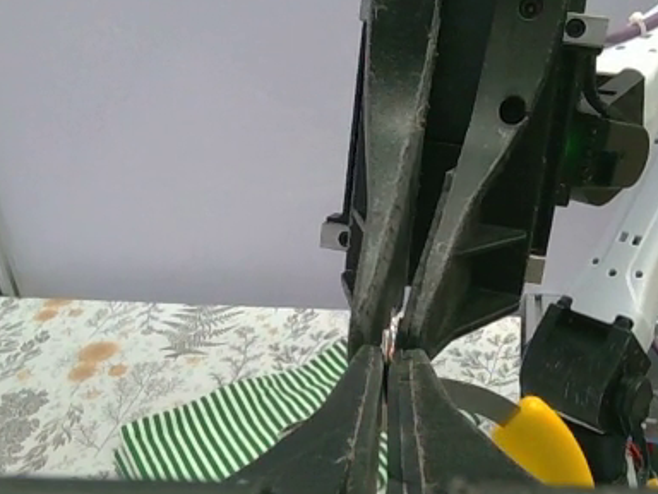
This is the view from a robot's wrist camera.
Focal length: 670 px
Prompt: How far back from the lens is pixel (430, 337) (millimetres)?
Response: 158

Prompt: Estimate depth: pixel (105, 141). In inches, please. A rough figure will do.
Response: 34

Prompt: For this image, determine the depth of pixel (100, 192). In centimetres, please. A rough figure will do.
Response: 90

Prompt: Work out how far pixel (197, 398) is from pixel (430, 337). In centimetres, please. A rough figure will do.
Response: 52

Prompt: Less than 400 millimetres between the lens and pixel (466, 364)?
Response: Nope.

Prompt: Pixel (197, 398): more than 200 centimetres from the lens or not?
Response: Nope.

